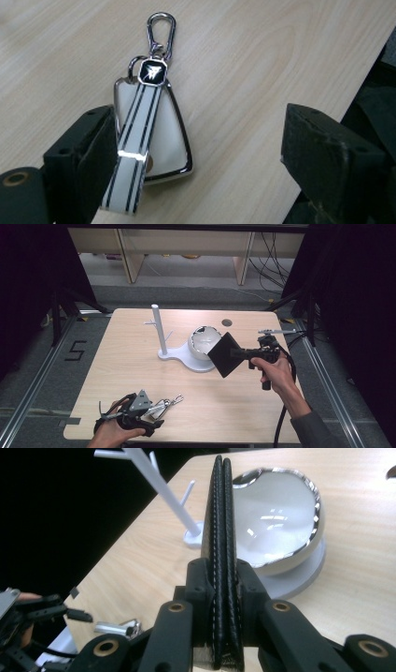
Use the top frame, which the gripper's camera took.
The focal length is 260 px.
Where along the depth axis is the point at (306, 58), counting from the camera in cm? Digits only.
18.7

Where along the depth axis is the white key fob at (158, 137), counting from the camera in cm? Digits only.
14.6

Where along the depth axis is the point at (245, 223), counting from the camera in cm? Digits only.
14.7

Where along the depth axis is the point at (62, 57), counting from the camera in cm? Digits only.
17.5

